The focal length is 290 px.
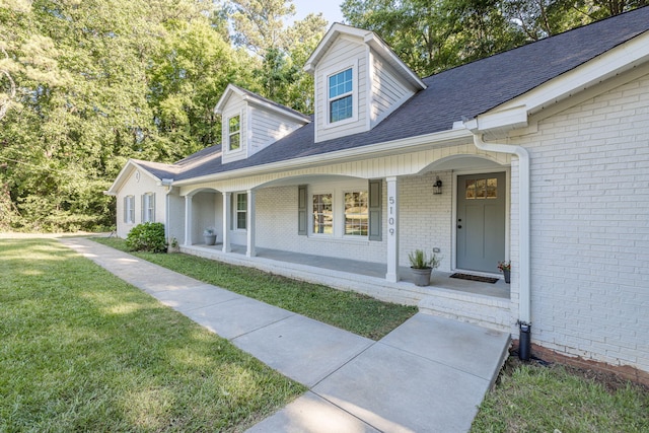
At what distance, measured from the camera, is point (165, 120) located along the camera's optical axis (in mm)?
21875

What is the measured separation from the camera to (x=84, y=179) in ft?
59.1

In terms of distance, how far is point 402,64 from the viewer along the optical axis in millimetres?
6727

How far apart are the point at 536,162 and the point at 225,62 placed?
23754 millimetres

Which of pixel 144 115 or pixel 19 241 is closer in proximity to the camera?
pixel 19 241

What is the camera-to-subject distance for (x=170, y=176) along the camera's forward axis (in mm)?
11445

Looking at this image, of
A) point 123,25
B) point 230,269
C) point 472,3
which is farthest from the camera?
point 123,25

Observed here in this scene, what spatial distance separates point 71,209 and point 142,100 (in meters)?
8.72

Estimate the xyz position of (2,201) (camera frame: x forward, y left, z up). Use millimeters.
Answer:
(17453, 19374, 915)

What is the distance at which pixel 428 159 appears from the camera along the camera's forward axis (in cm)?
466

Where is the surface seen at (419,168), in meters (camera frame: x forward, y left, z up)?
(4.79, -1.57, 0.79)

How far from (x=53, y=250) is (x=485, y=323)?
531 inches

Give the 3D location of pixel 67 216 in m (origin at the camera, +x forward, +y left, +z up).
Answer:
(18.97, 16.81, 0.00)

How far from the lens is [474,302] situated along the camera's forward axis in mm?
4281

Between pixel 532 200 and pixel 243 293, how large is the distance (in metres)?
4.95

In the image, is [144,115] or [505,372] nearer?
[505,372]

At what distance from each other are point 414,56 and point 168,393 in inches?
681

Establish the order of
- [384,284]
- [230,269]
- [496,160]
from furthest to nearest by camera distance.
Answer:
[230,269] → [384,284] → [496,160]

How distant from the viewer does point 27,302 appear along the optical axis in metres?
4.73

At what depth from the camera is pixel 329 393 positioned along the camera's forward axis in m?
2.60

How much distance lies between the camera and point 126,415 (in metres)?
2.28

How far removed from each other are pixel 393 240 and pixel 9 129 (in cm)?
2191

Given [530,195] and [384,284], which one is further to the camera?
[384,284]
